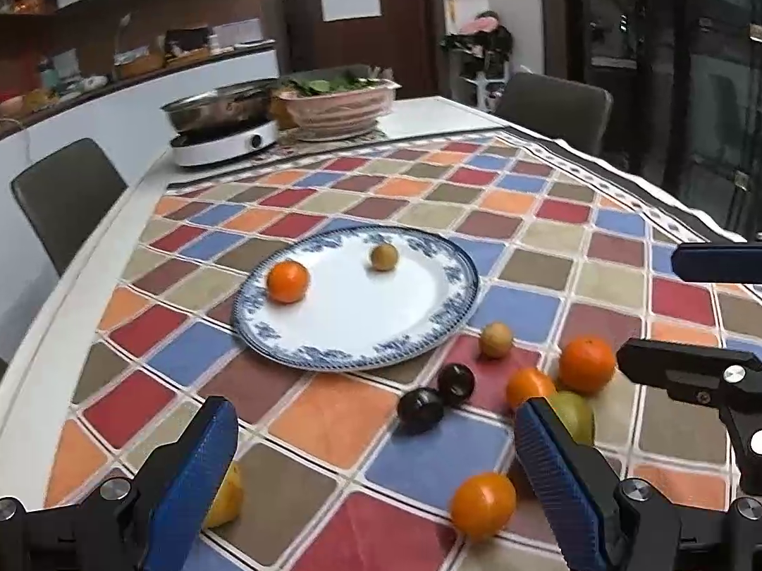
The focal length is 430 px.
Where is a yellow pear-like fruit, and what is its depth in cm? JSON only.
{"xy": [230, 498], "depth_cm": 20.1}
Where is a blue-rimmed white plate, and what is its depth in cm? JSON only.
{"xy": [359, 316], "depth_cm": 36.1}
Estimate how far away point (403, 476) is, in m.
0.233
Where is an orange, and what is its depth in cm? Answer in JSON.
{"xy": [484, 501], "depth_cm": 18.7}
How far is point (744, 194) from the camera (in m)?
1.016
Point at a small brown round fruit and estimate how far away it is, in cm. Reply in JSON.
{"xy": [495, 339], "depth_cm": 29.4}
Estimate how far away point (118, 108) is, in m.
1.651
